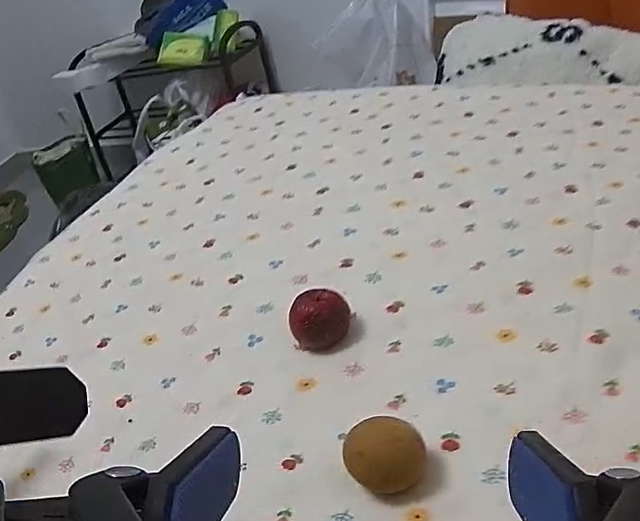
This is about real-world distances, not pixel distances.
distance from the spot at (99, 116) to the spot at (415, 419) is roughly 85.3 inches
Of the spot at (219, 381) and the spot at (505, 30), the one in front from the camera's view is the spot at (219, 381).
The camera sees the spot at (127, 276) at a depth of 14.4 inches.
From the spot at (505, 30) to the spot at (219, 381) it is 24.0 inches.
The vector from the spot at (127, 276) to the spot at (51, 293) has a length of 2.0 inches.
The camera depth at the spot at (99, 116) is 85.6 inches.
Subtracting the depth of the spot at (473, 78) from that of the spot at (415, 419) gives -19.5 inches.
